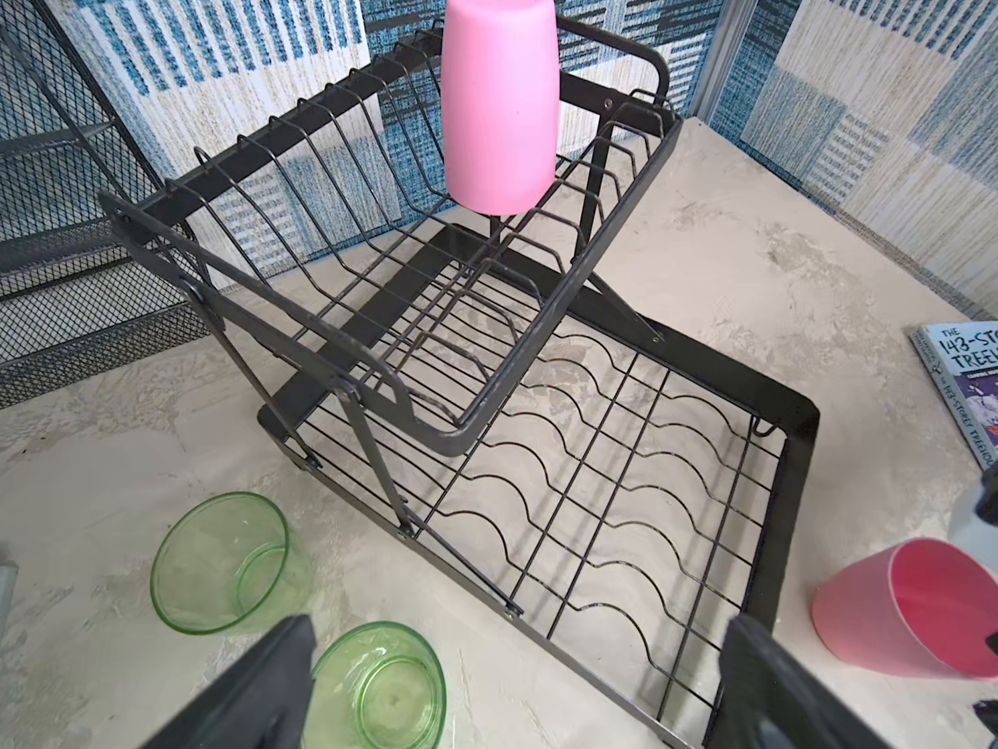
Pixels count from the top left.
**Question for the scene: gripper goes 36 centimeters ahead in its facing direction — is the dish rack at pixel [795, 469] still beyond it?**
No.

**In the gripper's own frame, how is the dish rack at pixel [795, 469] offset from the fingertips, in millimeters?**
249 millimeters to the right, 156 millimeters down, 265 millimeters forward.

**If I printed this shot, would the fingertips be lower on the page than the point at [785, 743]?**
No.

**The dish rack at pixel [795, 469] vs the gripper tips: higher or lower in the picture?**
Higher.

